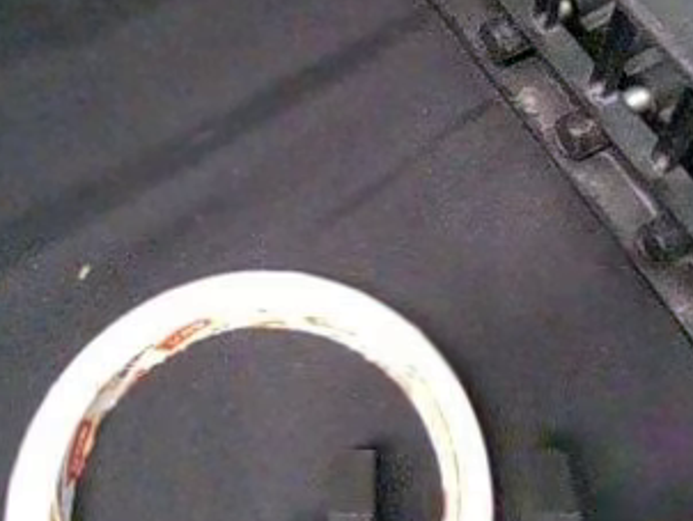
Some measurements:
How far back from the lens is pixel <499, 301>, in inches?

approximately 8.0 inches

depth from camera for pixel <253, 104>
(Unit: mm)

approximately 228 millimeters

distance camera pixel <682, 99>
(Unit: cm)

approximately 16.9 centimeters

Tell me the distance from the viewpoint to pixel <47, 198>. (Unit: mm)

approximately 220 millimeters

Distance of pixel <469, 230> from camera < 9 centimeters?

no

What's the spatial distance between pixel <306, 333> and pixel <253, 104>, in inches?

approximately 2.5 inches

